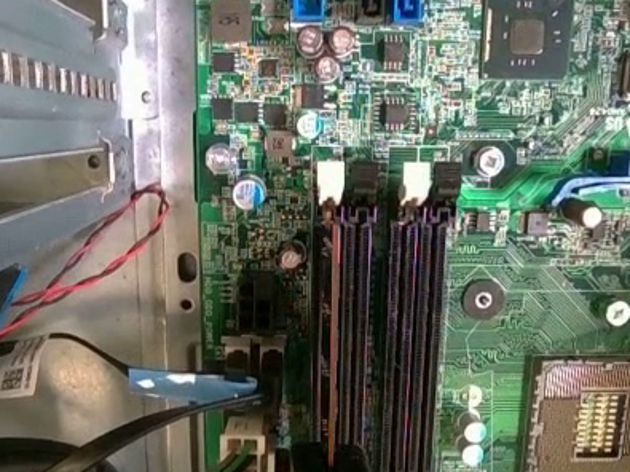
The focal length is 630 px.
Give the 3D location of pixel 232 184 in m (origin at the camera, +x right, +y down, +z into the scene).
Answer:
(-0.022, -0.014, 0.170)

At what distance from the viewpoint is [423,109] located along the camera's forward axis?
0.558 feet

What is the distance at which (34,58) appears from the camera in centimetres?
10.5

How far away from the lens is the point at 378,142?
17.0 centimetres

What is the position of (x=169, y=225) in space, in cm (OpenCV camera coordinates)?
(-4.2, -0.3, 18.1)

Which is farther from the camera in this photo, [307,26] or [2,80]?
[307,26]

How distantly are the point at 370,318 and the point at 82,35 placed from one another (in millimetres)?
101

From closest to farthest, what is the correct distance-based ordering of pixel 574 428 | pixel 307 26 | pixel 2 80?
pixel 2 80 < pixel 307 26 < pixel 574 428

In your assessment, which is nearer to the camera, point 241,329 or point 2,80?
point 2,80

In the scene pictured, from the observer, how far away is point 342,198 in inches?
6.48

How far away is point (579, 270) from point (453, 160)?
4.9 cm

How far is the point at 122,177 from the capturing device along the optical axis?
0.537ft

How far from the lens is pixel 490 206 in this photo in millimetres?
176

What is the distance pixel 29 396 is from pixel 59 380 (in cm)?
1.8

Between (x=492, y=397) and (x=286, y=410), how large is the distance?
0.061m

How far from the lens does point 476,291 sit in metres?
0.179

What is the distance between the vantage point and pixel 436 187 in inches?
6.14

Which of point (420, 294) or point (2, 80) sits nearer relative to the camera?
point (2, 80)

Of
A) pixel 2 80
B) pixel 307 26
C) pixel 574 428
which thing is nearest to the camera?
pixel 2 80

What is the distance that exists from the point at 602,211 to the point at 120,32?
138 millimetres

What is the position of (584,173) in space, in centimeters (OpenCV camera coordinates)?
(7.2, -1.7, 17.2)

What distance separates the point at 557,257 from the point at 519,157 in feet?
0.101

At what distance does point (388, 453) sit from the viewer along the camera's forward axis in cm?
18.1
